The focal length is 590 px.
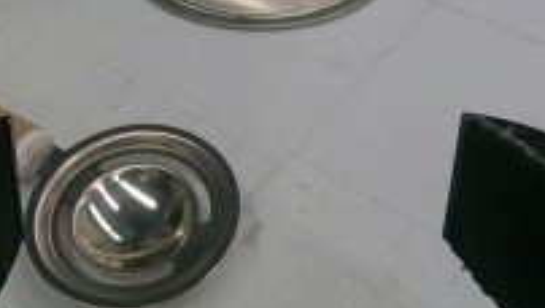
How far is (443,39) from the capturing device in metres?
0.281

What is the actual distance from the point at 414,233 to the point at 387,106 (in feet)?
0.200

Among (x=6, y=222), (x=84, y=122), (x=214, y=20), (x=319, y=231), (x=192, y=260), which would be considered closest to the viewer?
(x=6, y=222)

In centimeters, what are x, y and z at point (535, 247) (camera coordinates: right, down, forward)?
(3.6, 1.3, 8.9)

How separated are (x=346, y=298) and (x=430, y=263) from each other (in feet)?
0.103

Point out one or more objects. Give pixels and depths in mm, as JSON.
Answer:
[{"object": "bowl", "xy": [133, 214], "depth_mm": 197}]

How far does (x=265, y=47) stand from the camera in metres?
0.272

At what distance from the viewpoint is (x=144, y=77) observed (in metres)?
0.255

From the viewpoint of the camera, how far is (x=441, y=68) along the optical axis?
0.268 metres

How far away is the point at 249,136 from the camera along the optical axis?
23.6cm

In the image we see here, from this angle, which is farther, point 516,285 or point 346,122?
point 346,122

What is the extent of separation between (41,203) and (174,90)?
0.268 ft

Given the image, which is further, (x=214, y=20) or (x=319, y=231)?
(x=214, y=20)

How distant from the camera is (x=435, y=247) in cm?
20.8

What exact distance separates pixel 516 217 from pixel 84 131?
0.587ft

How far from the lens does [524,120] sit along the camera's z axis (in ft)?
0.817

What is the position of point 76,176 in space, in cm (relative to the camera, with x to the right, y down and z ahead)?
(-7.0, 0.8, 20.3)

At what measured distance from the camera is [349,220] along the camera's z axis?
0.213m
